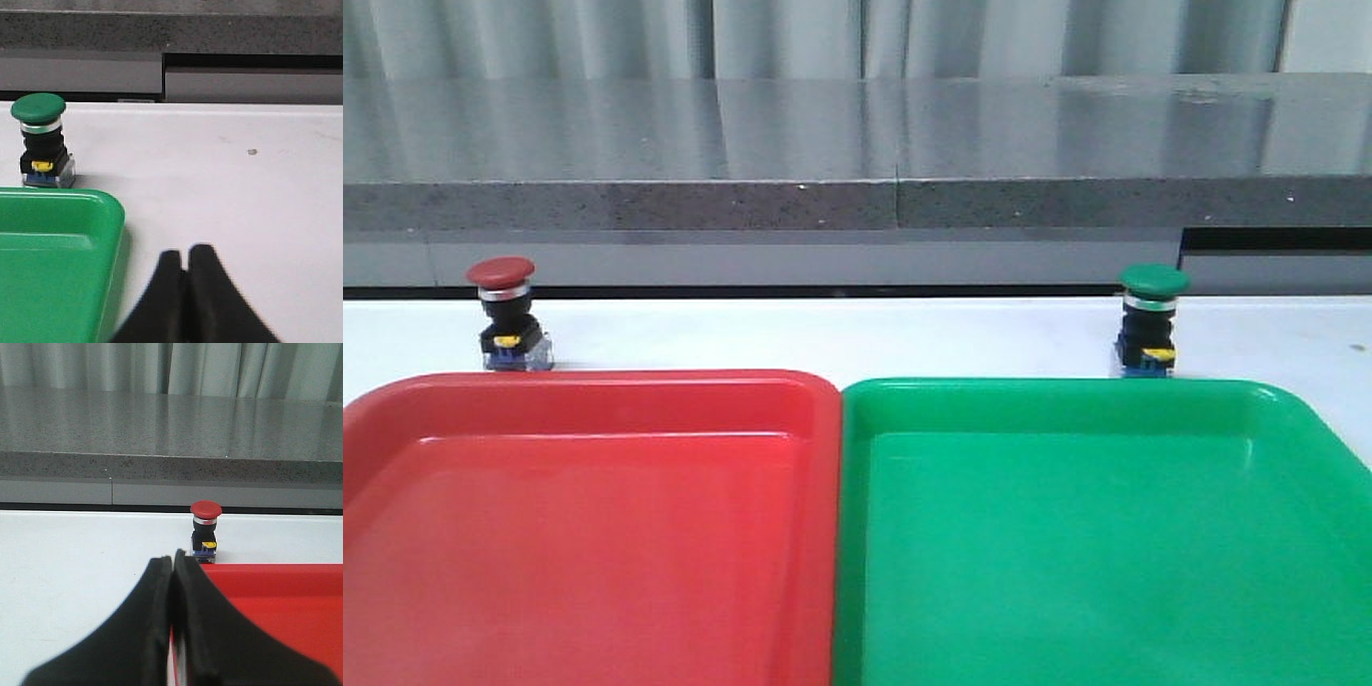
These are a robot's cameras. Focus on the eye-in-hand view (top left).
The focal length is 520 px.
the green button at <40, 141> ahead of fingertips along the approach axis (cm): 25.6
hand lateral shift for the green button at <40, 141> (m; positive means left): 0.107
